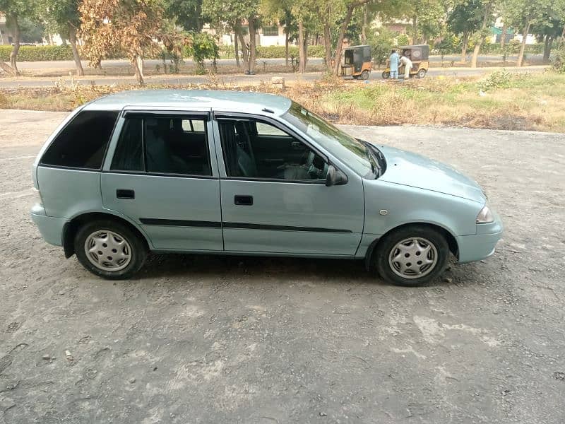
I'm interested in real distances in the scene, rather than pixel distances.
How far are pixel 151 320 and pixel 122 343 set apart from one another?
0.32 m

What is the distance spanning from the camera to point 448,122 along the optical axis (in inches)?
481

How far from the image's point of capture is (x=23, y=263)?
4.41 metres

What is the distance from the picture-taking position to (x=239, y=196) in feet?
12.0

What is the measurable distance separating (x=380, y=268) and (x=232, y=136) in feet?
5.92

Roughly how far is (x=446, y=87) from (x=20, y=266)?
18.5 m

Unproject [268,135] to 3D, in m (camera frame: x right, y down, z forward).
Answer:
(-0.14, -0.77, 4.21)

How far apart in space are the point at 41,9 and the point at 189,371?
33.4 metres

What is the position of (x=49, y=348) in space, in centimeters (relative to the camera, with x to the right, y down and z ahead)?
(-174, 101, 314)

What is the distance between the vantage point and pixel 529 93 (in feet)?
54.6

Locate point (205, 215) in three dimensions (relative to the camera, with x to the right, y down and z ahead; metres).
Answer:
(-0.68, 0.03, 3.75)

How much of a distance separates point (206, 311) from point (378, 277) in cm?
168

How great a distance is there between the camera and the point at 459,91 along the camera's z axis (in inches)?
694

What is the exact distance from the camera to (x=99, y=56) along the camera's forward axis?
18562 mm

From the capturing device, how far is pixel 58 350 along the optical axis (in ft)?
10.2

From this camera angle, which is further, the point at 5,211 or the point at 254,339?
the point at 5,211

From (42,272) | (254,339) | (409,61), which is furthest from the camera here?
(409,61)

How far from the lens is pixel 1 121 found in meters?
12.4

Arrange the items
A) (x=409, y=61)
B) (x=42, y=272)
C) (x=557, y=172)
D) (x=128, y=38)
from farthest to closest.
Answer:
(x=409, y=61) > (x=128, y=38) > (x=557, y=172) > (x=42, y=272)

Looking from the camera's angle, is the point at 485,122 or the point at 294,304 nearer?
the point at 294,304

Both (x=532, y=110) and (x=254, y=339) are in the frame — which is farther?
(x=532, y=110)

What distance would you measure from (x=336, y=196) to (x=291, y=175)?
442 millimetres

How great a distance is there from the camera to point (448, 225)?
3.65 meters
